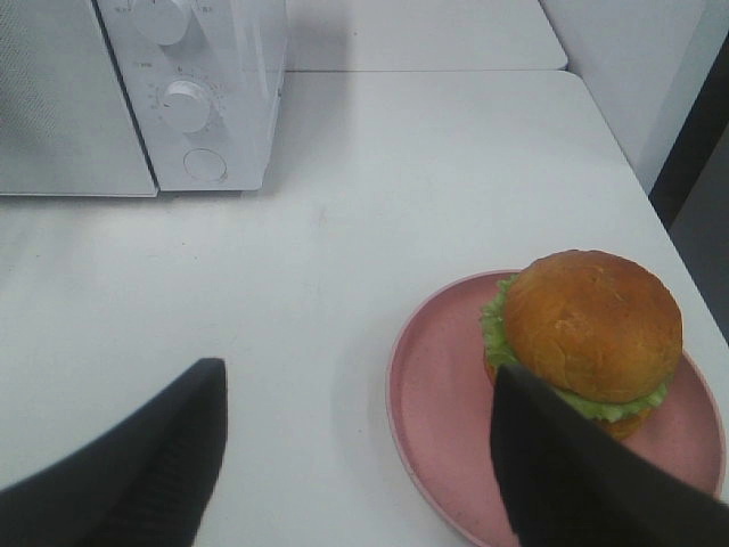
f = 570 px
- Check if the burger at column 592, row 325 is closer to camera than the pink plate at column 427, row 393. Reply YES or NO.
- YES
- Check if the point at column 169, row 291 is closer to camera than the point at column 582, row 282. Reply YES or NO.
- NO
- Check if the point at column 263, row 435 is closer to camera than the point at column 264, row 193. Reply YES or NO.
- YES
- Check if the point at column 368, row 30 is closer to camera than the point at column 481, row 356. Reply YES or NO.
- NO
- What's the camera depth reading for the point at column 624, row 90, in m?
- Estimated at 0.556m.
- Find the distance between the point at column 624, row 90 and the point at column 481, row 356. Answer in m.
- Estimated: 0.333m.
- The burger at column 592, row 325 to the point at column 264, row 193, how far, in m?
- approx 0.306m
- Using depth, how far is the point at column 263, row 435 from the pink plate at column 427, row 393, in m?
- I'd say 0.105m.
